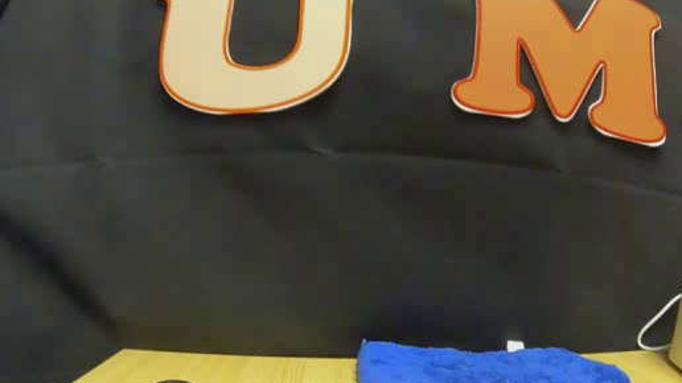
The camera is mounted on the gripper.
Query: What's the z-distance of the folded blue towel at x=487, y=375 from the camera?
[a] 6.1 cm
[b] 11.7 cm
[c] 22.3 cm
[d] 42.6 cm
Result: [d] 42.6 cm
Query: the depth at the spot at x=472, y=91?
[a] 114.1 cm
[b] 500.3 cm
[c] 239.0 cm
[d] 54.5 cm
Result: [d] 54.5 cm
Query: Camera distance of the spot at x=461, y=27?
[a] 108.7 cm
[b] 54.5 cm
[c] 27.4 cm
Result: [b] 54.5 cm
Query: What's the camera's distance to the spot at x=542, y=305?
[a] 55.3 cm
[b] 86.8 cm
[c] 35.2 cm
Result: [a] 55.3 cm
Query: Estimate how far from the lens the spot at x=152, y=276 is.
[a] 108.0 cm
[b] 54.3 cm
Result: [b] 54.3 cm
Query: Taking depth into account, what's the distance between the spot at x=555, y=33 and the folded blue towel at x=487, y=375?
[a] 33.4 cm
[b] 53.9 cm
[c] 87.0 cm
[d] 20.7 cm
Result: [b] 53.9 cm
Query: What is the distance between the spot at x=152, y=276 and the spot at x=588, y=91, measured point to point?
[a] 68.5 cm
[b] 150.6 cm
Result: [a] 68.5 cm
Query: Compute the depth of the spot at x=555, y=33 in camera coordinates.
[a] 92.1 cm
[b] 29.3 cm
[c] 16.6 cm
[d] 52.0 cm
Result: [d] 52.0 cm
